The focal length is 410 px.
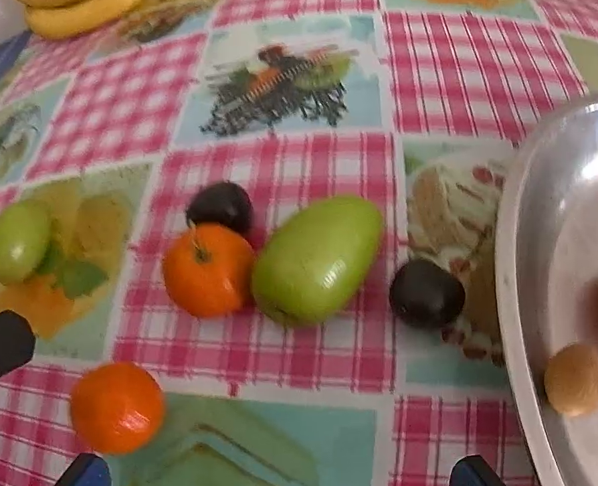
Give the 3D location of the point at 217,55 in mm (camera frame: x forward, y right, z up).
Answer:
(257, -52, 131)

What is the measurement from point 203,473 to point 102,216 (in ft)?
0.477

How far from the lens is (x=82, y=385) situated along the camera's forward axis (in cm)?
12.8

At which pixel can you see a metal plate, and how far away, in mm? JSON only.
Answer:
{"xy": [524, 239], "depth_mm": 130}

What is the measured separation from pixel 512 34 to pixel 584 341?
204mm

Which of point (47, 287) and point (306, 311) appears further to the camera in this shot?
point (47, 287)

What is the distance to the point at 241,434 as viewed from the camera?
137 mm

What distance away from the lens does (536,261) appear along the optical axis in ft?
0.452

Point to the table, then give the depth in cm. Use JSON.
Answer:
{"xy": [289, 86], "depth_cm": 22.6}

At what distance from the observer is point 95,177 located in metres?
0.224

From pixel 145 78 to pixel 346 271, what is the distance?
221 mm

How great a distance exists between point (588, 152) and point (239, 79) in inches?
7.63

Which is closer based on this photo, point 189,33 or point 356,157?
point 356,157

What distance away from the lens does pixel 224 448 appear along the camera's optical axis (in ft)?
0.446

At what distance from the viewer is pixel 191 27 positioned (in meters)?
0.288

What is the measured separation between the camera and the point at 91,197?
0.216 m

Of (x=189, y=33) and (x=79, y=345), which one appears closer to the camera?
(x=79, y=345)

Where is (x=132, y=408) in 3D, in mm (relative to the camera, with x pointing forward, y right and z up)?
(122, -57, -54)

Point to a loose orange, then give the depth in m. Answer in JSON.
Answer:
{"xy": [116, 408], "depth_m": 0.120}

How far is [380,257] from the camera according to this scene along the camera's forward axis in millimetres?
163
